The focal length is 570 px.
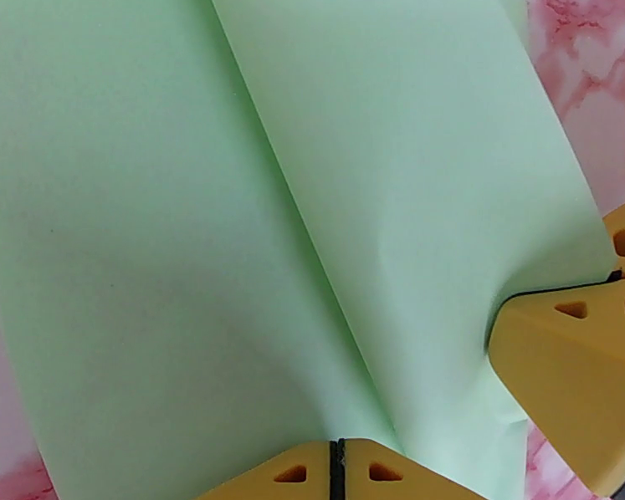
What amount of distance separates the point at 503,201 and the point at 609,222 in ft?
0.120

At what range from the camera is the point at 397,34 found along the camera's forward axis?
6.7 cm

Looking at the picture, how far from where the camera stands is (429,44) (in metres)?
0.068

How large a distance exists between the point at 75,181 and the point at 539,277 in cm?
7.4

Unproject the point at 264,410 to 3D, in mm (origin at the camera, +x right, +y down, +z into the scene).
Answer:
(-8, 26, 90)

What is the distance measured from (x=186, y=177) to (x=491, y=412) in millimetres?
78

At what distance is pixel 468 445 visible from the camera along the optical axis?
112 mm

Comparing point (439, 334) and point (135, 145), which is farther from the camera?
point (439, 334)

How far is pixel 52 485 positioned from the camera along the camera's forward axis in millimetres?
73

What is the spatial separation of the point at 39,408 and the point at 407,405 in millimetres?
63

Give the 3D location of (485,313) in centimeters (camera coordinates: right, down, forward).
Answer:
(3.0, 1.1, 9.5)

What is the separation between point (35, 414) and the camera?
0.070m

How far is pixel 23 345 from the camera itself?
0.224 feet

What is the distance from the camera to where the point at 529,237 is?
0.283 ft

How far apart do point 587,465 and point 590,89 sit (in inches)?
3.34

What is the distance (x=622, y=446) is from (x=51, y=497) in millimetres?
90

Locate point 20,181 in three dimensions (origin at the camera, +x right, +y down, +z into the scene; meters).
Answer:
(-0.037, -0.008, 0.064)

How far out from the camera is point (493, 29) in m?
0.069

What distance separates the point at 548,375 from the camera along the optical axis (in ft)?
0.290

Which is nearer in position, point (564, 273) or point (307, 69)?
point (307, 69)
